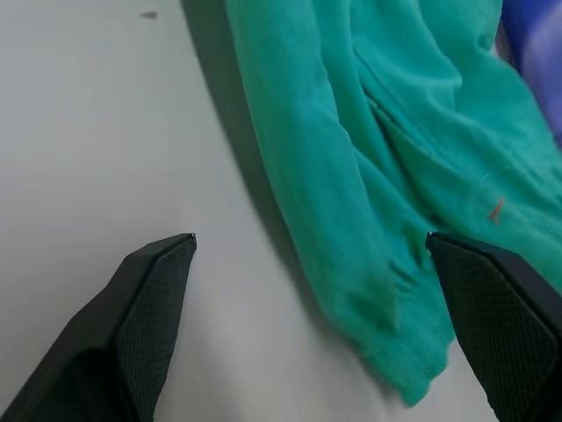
- What's the camera's distance to the teal hem at (370, 265)? [cm] Answer in a sentence.
- The teal hem at (370, 265) sits about 10.8 cm away.
- What's the camera's distance to point (472, 266)? [cm] Answer in a sentence.
- Point (472, 266) sits about 7.8 cm away.
- What's the camera's distance to point (330, 15)? [cm] Answer in a sentence.
- Point (330, 15) sits about 12.1 cm away.
- What's the camera's distance to point (493, 351)? [cm] Answer in a sentence.
- Point (493, 351) sits about 7.1 cm away.
